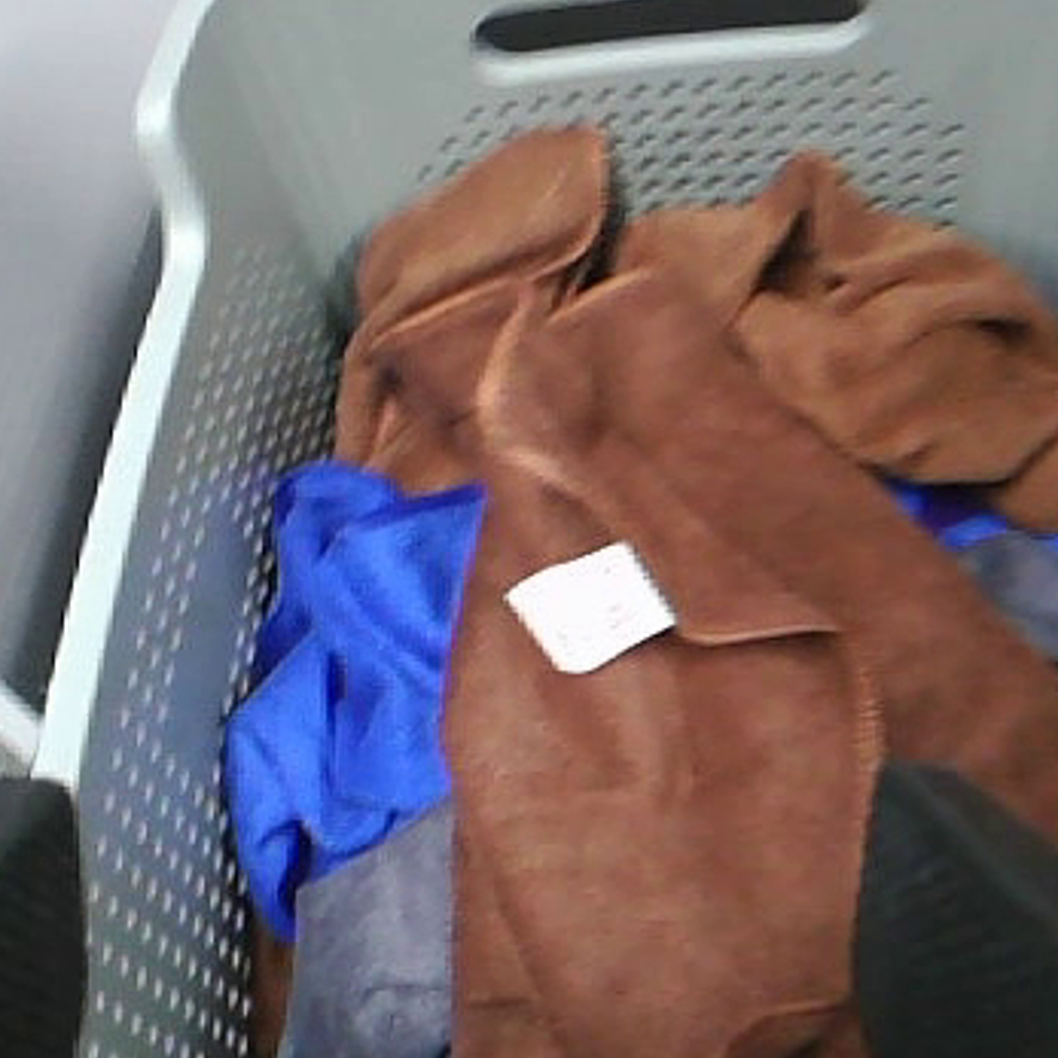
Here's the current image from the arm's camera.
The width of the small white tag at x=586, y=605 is 33 mm.
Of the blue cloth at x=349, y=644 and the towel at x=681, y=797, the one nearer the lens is the towel.
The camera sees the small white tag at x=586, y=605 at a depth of 370 mm.
